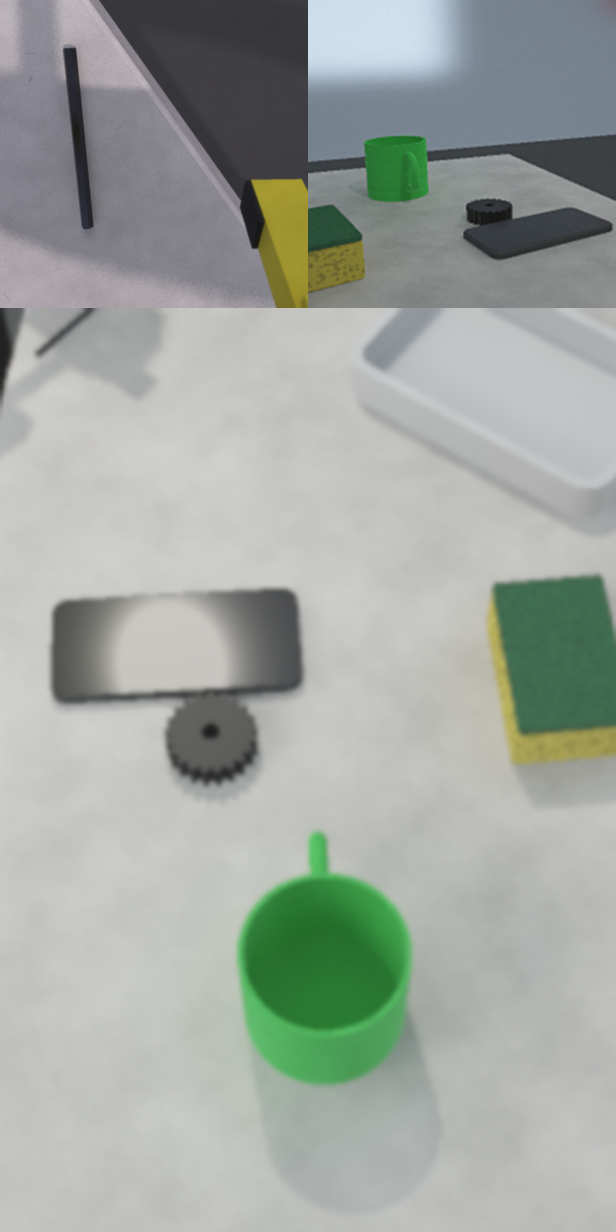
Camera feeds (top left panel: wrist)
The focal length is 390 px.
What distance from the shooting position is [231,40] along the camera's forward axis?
0.896 metres

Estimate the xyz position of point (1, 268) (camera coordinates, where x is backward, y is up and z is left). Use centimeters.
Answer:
(-18.4, -5.6, 7.5)

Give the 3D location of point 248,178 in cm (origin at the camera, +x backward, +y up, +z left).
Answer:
(-96.7, -6.1, -23.4)

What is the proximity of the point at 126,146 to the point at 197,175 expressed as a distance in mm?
32

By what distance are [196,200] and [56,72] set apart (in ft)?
0.261

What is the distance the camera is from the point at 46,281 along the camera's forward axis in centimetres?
18.3

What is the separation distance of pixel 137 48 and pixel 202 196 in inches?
31.82

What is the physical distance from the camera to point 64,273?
0.181 meters

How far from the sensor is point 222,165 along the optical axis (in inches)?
38.05

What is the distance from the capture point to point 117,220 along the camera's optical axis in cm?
17.1

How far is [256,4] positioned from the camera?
2.862 ft

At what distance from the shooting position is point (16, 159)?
0.556 ft

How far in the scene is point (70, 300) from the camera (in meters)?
0.184

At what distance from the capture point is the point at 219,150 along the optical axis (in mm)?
959

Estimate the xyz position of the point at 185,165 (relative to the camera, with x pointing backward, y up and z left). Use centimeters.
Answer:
(-16.1, -0.5, -1.3)
